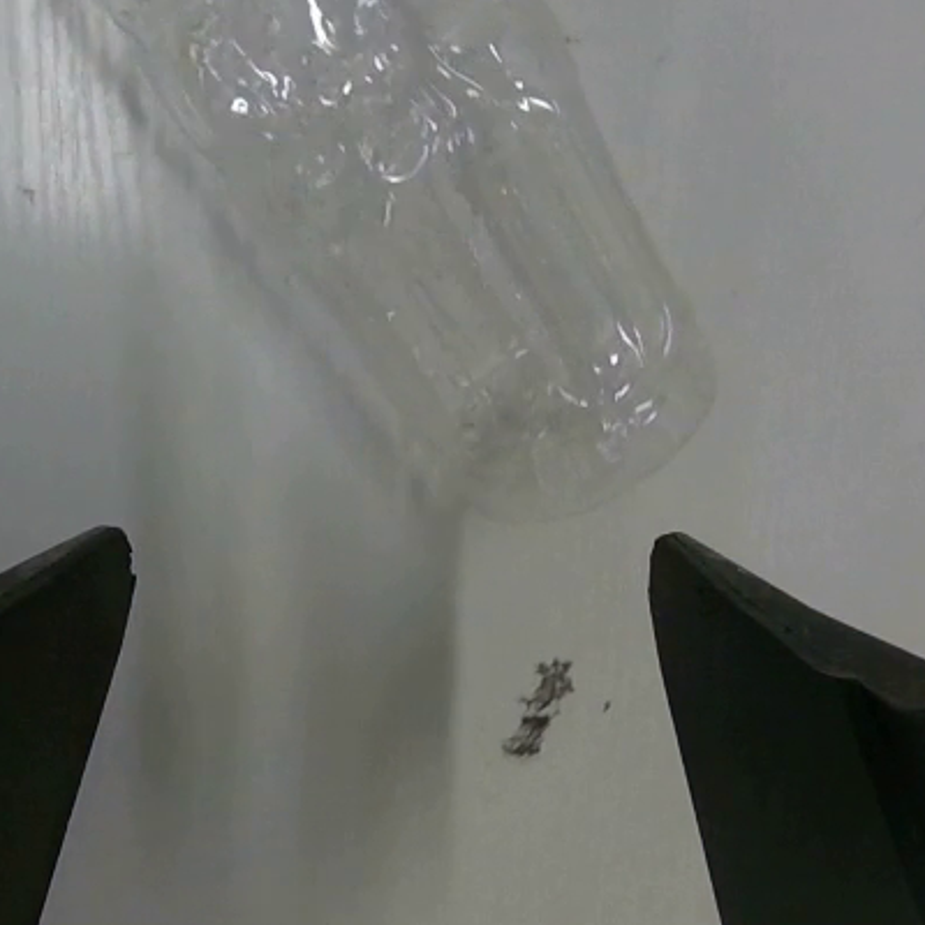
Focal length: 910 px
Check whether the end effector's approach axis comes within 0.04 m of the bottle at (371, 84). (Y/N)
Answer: Y
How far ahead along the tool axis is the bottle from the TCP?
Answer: roughly 0.108 m
